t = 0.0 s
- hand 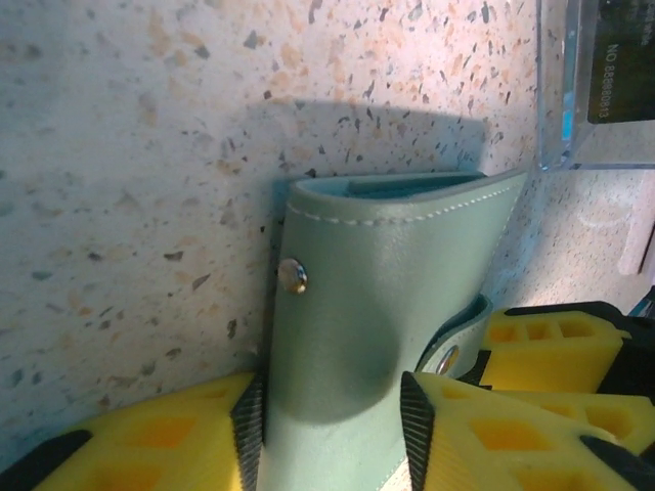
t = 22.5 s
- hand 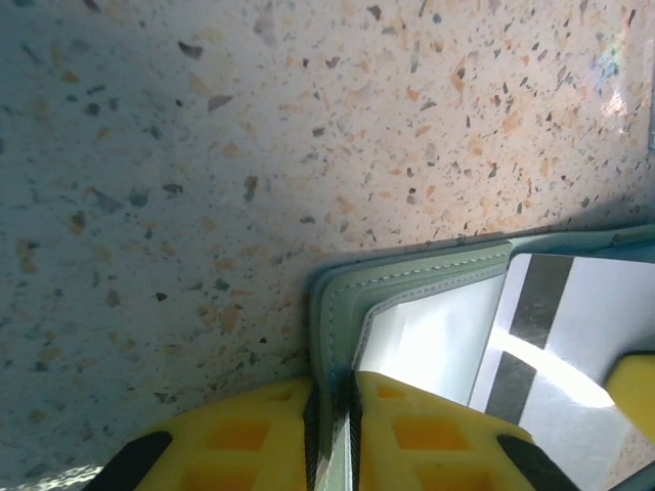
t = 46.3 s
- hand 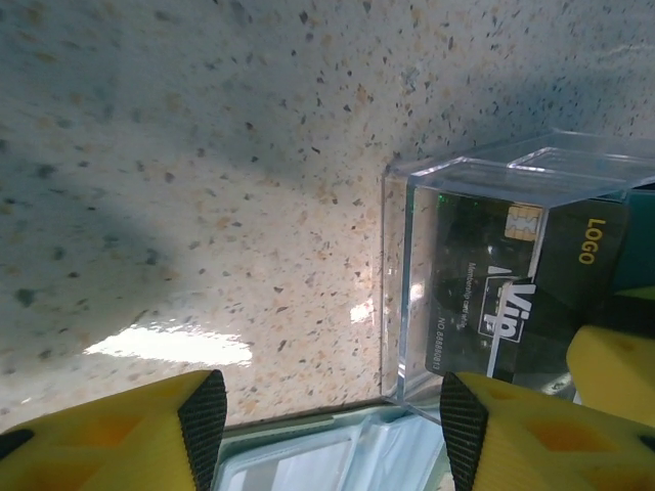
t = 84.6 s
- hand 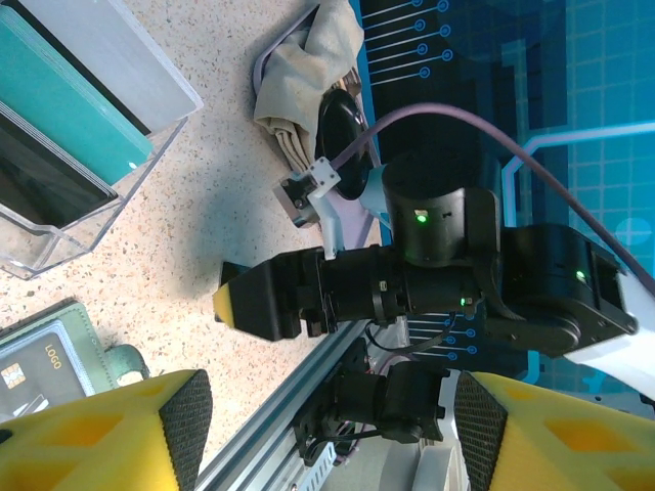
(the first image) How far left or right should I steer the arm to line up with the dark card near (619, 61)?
Right: 3.8 in
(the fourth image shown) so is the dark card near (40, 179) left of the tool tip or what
Yes
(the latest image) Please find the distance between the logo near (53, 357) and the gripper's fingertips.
8.2 in
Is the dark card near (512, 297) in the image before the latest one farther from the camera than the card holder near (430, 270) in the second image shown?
Yes
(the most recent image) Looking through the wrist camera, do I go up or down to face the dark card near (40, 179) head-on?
Up
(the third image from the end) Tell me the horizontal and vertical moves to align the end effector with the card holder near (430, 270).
Right: 0.9 in, then up: 1.0 in
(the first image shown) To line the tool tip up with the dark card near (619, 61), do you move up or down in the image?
Up
